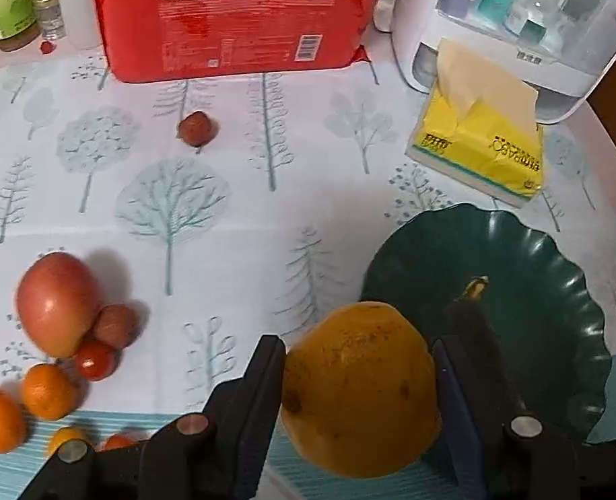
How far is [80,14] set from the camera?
37.5cm

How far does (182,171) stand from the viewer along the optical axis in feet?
1.153

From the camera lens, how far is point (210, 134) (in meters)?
0.375

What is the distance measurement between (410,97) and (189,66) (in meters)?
0.250

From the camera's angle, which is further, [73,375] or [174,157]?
[174,157]

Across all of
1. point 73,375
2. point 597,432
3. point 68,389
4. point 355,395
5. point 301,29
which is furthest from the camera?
point 301,29

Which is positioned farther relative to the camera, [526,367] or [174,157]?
[174,157]

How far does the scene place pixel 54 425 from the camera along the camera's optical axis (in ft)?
0.778

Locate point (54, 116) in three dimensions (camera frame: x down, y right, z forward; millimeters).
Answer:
(-137, -270, 361)

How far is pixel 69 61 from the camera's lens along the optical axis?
0.402 metres

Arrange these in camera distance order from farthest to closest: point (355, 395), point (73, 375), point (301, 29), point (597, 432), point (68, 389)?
point (301, 29)
point (597, 432)
point (73, 375)
point (68, 389)
point (355, 395)

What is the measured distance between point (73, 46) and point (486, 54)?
48.6 centimetres

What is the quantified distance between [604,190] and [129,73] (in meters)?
0.590

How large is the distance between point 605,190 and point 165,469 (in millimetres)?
573

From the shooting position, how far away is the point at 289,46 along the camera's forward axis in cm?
39.6

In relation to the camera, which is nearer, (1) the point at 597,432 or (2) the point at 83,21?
(1) the point at 597,432

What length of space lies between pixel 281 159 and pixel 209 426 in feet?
1.044

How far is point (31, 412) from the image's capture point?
0.220 meters

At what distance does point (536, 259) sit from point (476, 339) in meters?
0.202

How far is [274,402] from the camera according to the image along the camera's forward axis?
0.101 meters

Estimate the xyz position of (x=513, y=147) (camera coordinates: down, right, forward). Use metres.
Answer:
(-0.099, 0.195, 0.353)

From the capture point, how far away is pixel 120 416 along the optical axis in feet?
0.824

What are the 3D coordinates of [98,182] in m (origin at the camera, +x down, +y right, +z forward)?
(-0.059, -0.188, 0.334)
